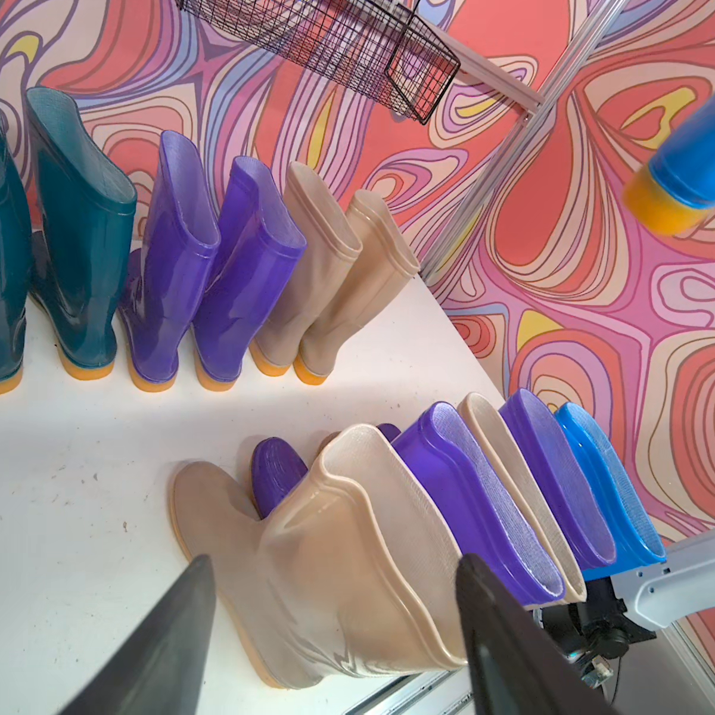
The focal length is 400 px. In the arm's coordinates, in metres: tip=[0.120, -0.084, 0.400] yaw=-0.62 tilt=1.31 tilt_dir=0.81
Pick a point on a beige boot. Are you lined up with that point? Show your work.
Beige boot: at (335, 574)
Where the gripper would land if it went straight down: below the image
Offset right in the image ≈ 0.091 m
Offset up in the image ≈ 0.069 m
Image right, in the arm's axes = (cos(yaw), sin(yaw)) = (cos(-0.62), sin(-0.62)) = (0.814, -0.581)
Image up, in the arm's axes = (-sin(yaw), cos(yaw)) = (0.581, 0.814)
Move = offset right * image right + offset up * image up = 0.091 * (0.814, -0.581) + 0.069 * (0.581, 0.814) = (0.114, 0.003) m
Goal = tip + move = (0.120, -0.084) + (0.114, 0.003) = (0.234, -0.081) m
Distance to move = sqrt(0.114^2 + 0.003^2) = 0.114 m
Lined up (within 0.02 m)? 0.114 >= 0.02, so no
